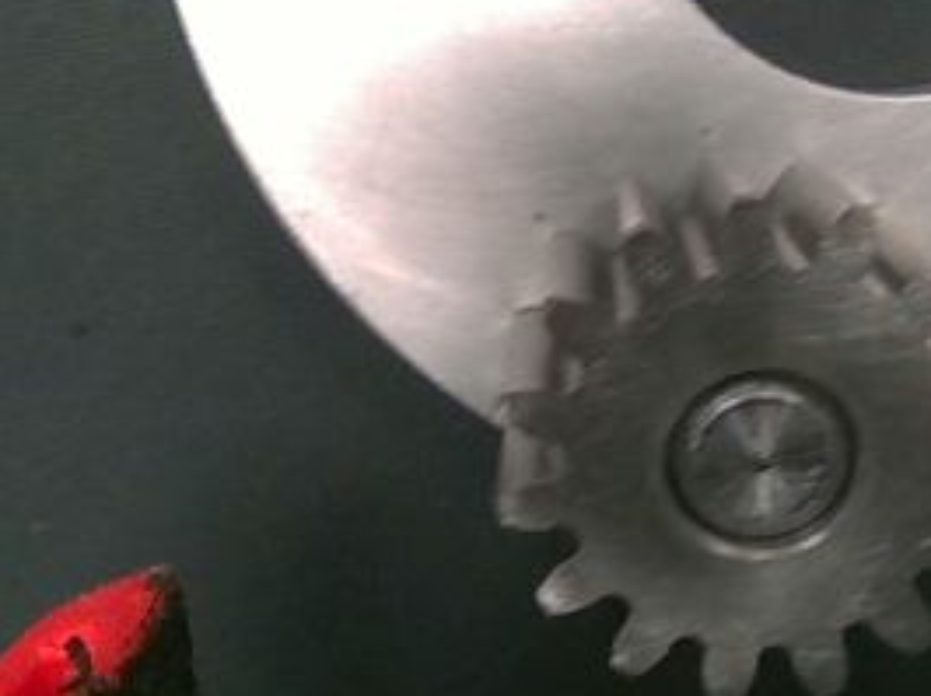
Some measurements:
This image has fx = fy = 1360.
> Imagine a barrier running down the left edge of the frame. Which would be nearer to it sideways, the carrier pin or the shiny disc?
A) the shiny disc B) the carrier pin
A)
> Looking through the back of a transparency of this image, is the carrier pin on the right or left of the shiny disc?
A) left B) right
A)
